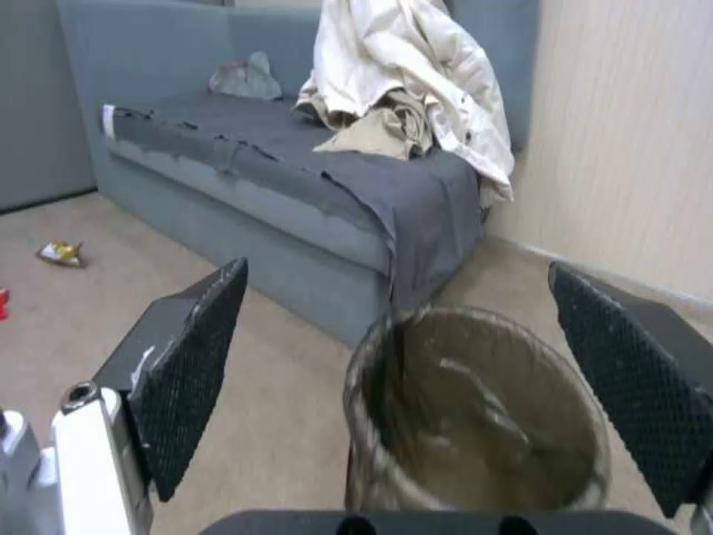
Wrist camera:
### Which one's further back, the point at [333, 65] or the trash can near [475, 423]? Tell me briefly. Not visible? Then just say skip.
Looks like the point at [333, 65].

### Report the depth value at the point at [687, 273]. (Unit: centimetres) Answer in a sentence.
Its depth is about 101.2 centimetres.

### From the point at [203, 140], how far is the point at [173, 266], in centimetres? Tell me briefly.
Approximately 29.9 centimetres.

